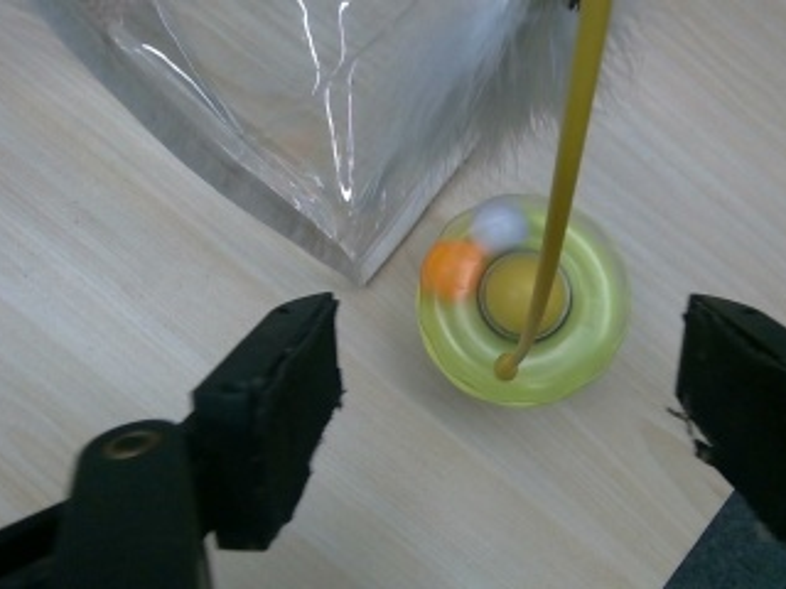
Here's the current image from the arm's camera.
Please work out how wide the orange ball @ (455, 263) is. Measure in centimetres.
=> 2.3
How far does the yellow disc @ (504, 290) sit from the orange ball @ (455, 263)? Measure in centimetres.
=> 2.2
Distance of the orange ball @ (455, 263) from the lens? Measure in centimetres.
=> 20.8
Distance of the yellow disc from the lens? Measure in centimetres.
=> 20.5
